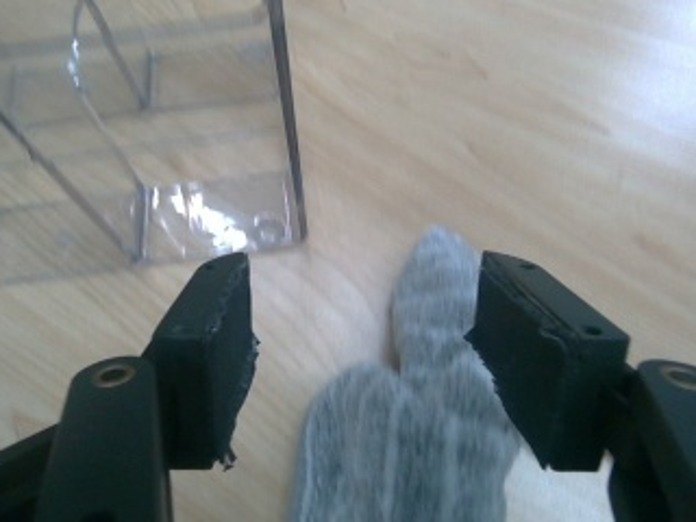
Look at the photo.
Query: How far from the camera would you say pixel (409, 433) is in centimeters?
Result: ~17.8 centimeters
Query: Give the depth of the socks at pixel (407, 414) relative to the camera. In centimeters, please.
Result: ~18.1 centimeters
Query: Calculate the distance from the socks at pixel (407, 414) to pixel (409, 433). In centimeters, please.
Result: ~0.7 centimeters
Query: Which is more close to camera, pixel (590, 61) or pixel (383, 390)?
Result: Pixel (383, 390)
